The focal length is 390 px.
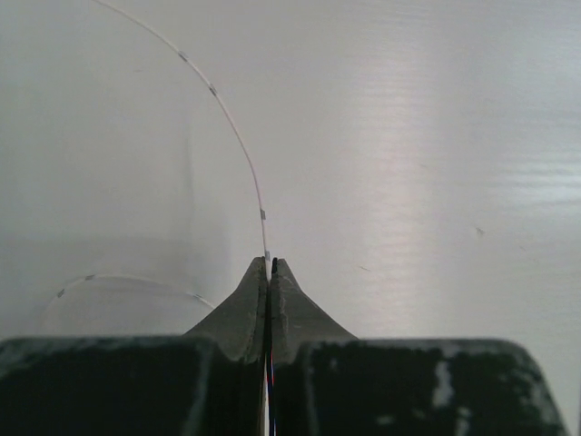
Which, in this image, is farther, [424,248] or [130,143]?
[424,248]

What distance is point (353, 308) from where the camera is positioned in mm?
195

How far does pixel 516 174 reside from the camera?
202 millimetres

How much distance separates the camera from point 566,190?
209mm

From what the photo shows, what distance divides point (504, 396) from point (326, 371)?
1.4 cm

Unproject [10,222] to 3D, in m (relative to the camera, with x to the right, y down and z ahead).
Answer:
(-0.120, 0.002, 0.161)

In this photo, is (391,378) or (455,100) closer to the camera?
(391,378)

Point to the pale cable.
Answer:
(239, 137)

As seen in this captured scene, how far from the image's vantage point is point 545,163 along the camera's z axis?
204 mm

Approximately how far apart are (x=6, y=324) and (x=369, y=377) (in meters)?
0.191

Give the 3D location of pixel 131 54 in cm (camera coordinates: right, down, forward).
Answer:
(-6.7, -6.9, 16.1)

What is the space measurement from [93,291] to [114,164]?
0.189 ft

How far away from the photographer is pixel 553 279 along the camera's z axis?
21.5 centimetres

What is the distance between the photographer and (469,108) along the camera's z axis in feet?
0.632

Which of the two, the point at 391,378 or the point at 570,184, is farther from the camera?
the point at 570,184

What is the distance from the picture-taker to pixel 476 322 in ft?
0.687

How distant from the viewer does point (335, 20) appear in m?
0.175

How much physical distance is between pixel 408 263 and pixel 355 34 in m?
0.112
